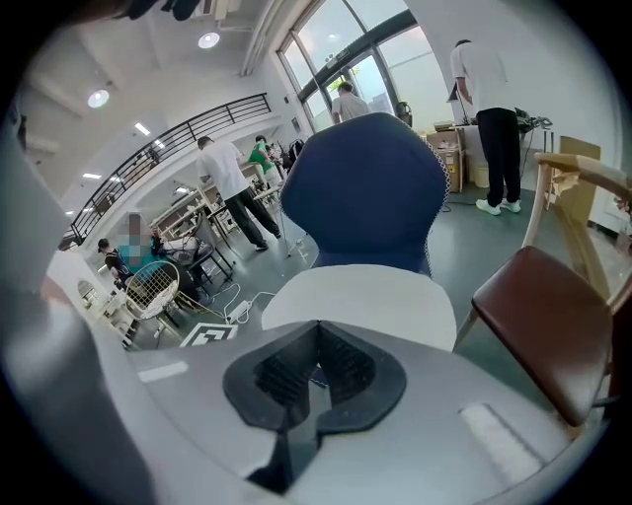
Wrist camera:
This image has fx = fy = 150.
[request] From the camera, how far is pixel x=258, y=291? Measure in meters.
[reply] 1.179 m
[request] Is pixel x=434, y=167 more remote from the camera than pixel x=302, y=204? (Y/N)
[reply] N
[request] Let me know the depth of pixel x=300, y=139. Measure in meters.
[reply] 3.497 m
[request] Say the depth of pixel x=347, y=169. Measure in meters.
[reply] 0.351 m
[request] What is the depth value of pixel x=422, y=268? Measure in meters.
[reply] 0.345 m
